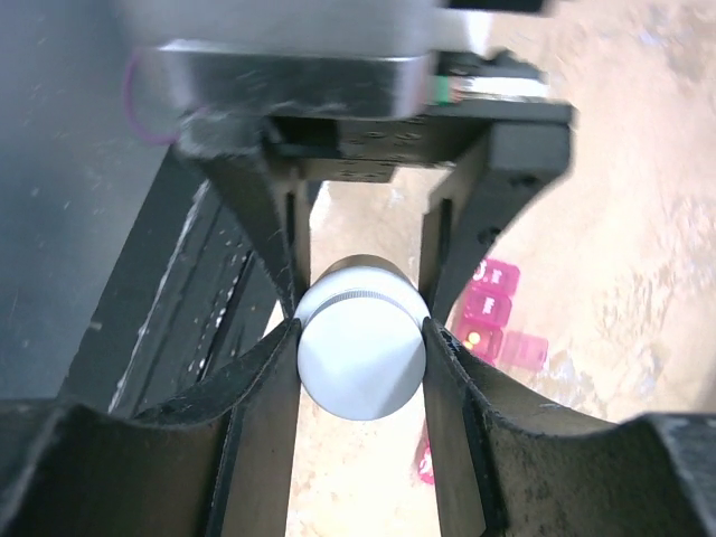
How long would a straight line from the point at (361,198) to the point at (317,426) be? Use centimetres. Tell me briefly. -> 21.3 centimeters or so.
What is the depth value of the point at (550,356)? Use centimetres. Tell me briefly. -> About 40.1 centimeters.
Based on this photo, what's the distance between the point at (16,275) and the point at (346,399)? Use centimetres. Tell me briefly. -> Approximately 41.7 centimeters.
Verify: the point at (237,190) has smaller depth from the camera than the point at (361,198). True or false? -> true
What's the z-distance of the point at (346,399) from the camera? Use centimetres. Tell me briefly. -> Looks like 13.3 centimeters.
